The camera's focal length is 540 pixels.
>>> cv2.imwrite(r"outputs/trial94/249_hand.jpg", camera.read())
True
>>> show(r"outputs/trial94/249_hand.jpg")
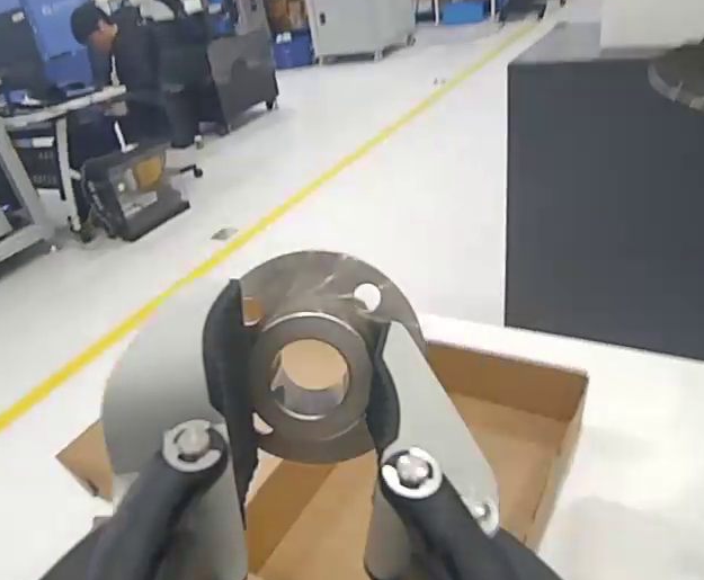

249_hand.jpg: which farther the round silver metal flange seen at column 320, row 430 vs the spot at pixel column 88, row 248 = The spot at pixel column 88, row 248
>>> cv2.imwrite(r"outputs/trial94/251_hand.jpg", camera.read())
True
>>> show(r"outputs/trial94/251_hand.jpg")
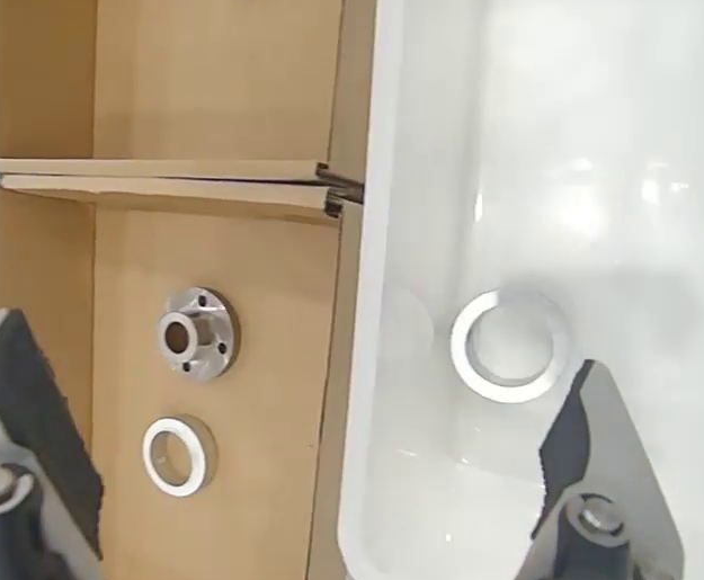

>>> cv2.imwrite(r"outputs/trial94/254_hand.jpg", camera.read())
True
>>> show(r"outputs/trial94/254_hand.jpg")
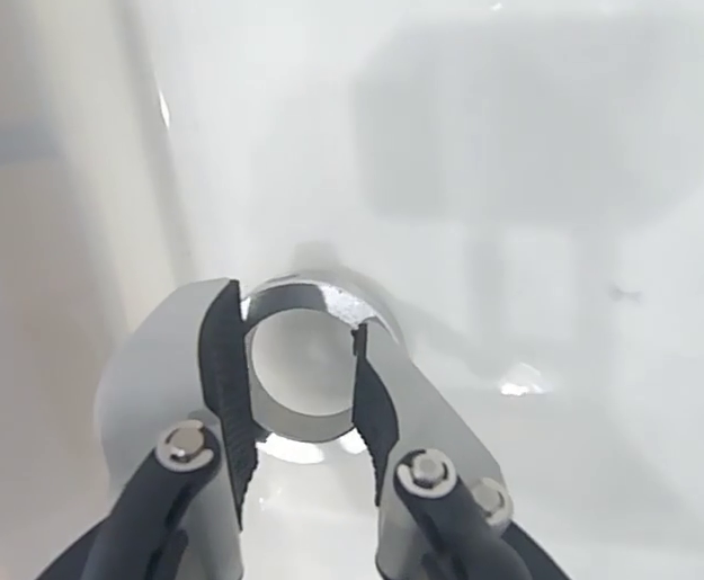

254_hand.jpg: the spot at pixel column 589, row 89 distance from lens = 0.1 m
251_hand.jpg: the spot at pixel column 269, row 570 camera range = 0.3 m
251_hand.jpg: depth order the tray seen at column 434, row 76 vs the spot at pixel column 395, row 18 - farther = The tray seen at column 434, row 76
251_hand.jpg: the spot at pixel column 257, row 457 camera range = 0.3 m
